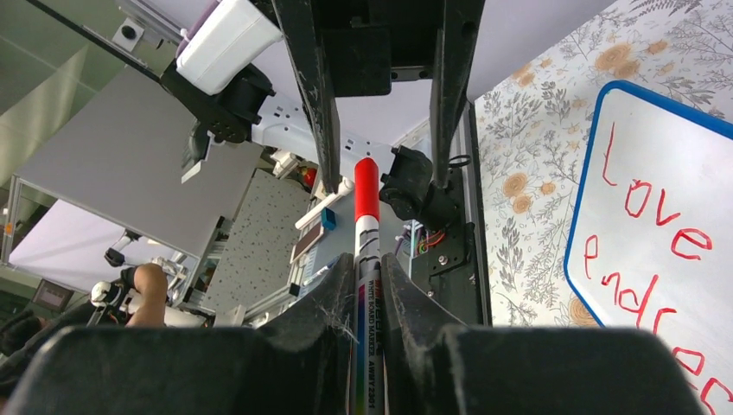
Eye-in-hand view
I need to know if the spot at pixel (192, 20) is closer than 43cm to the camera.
No.

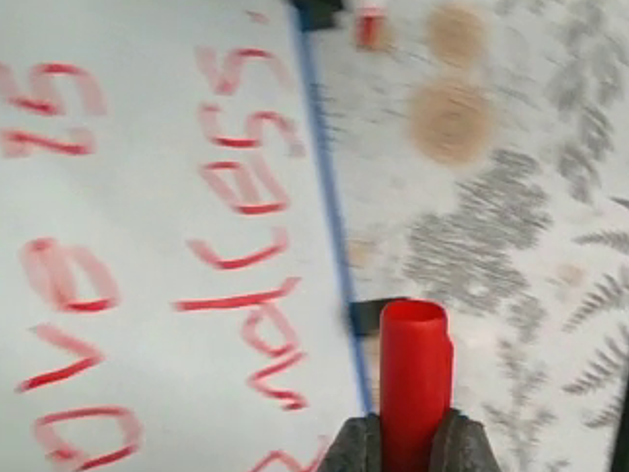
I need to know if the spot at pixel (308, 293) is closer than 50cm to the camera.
Yes.

